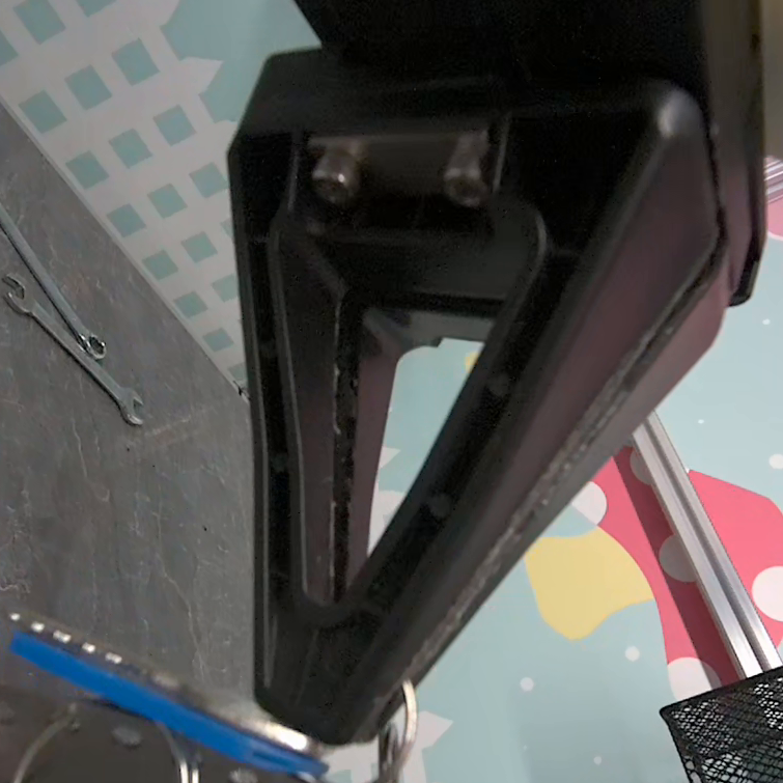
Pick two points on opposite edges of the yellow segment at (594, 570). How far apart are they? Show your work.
True size ≈ 9.8 cm
Edges: (537, 603), (628, 552)
Size in pixels = √((628 - 537)² + (603 - 552)²) = 104 px
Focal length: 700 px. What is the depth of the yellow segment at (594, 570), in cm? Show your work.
Depth = focal length · true size / size in pixels = 700 · 9.8 / 104 = 66.0 cm
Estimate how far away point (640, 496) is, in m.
0.690
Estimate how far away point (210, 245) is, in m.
0.769
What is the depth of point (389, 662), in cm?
8.5
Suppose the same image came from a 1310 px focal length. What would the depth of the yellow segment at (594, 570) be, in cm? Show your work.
Depth = focal length · true size / size in pixels = 1310 · 9.8 / 104 = 123.4 cm
